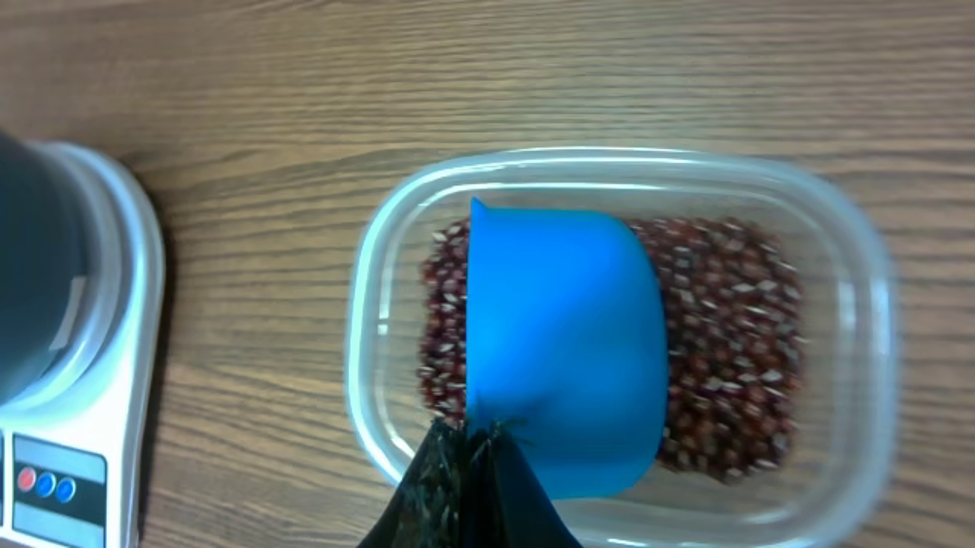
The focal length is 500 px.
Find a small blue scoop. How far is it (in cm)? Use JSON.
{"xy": [567, 344], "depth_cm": 11.1}
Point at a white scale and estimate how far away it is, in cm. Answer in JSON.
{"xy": [72, 420], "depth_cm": 25.9}
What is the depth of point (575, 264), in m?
0.121
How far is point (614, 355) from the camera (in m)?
0.113
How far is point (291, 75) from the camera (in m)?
0.270
